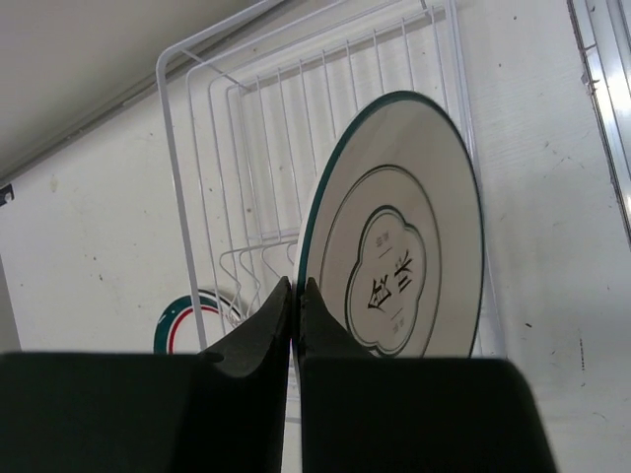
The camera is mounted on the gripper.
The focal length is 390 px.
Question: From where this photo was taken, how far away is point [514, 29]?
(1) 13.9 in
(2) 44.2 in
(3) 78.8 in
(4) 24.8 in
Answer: (1) 13.9 in

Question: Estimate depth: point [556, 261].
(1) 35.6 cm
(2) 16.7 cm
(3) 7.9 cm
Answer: (1) 35.6 cm

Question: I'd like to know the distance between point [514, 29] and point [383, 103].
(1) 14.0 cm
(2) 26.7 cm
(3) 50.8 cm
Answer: (2) 26.7 cm

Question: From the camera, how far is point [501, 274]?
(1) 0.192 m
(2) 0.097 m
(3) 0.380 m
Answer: (3) 0.380 m

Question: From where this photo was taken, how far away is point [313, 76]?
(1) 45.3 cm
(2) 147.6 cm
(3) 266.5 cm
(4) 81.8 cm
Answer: (1) 45.3 cm

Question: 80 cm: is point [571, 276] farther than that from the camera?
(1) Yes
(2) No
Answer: (2) No

